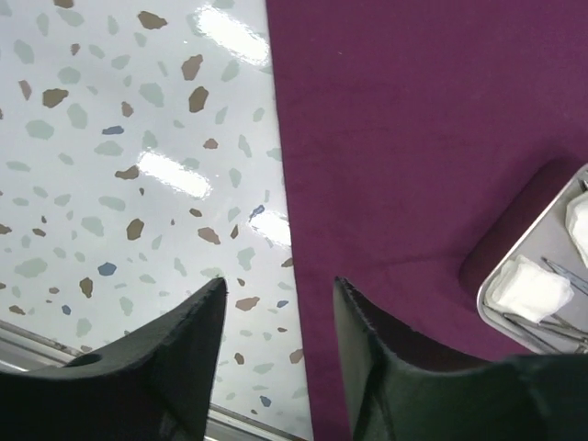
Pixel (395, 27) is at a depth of 26.3cm.
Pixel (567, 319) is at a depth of 34.9cm.
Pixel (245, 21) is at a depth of 25.7cm.
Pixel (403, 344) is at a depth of 8.1cm.
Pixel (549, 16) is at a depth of 26.5cm.
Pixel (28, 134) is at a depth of 27.1cm.
